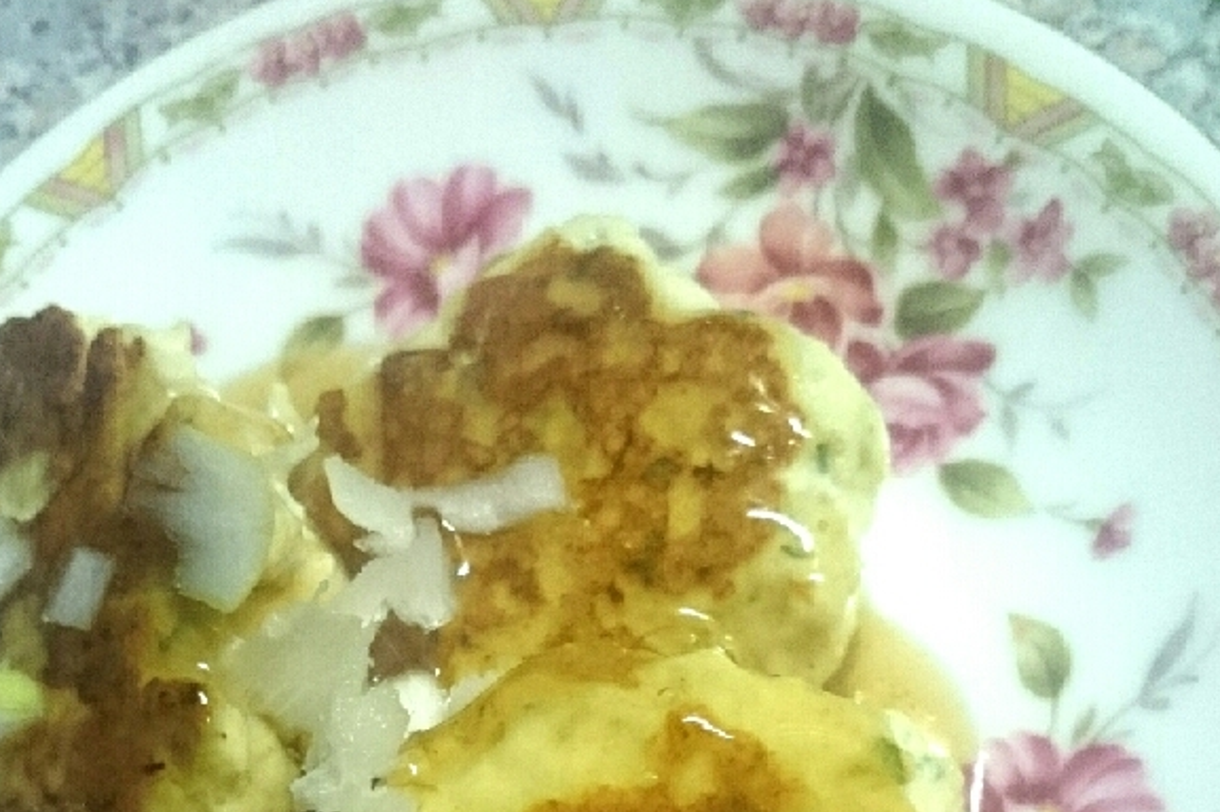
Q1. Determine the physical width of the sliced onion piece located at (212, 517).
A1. approximately 1.2 centimeters

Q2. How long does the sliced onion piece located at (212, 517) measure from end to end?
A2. approximately 2.0 centimeters

